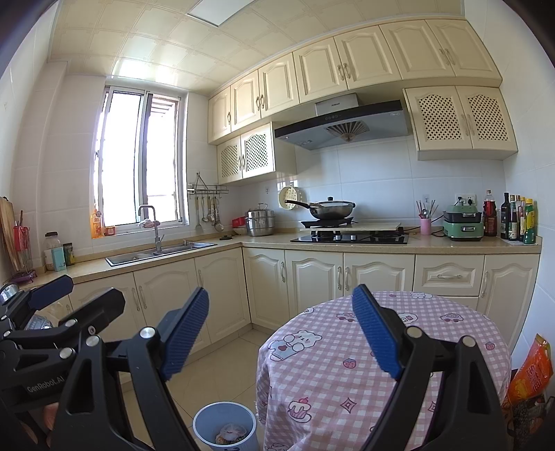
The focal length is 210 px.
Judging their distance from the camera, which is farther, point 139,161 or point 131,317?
point 139,161

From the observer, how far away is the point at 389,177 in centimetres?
143.0

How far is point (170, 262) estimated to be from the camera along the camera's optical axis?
1.143 meters

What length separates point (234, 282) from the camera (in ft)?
5.111

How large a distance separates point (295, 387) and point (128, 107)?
2317 mm

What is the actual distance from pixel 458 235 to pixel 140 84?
2.740 metres

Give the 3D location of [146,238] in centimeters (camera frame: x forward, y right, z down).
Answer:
(149.7, -108.0, 5.2)

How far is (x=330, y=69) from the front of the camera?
3.735 feet

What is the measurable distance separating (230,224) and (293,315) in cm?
121.4

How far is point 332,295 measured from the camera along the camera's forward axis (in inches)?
47.85

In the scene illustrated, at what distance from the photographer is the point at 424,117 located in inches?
37.34

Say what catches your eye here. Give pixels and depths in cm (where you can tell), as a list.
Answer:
- sink [164, 251]
- wok [331, 208]: 139.7 cm

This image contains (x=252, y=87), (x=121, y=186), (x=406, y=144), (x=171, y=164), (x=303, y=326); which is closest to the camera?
(x=303, y=326)

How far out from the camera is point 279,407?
0.278m

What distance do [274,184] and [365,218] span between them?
934 millimetres

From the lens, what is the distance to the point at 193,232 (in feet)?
6.192

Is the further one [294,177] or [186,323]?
[294,177]

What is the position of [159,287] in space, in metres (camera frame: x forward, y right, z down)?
(1.077, -0.698, 0.322)
